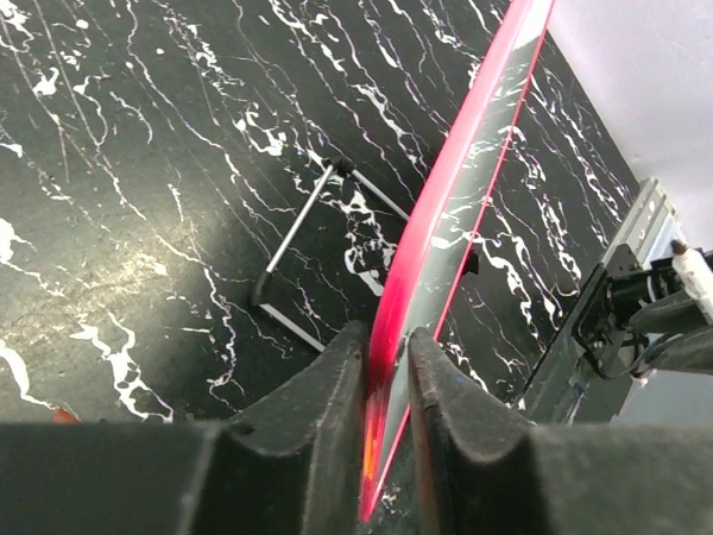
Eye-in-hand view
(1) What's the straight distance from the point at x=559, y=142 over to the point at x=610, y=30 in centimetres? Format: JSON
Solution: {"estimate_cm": 20.8}
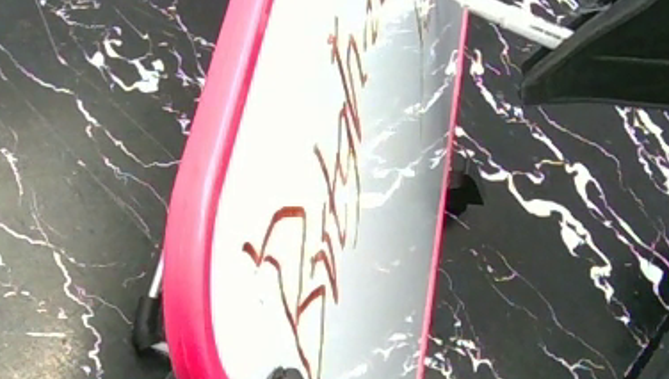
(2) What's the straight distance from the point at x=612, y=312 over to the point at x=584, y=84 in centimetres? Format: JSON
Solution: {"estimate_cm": 18.7}
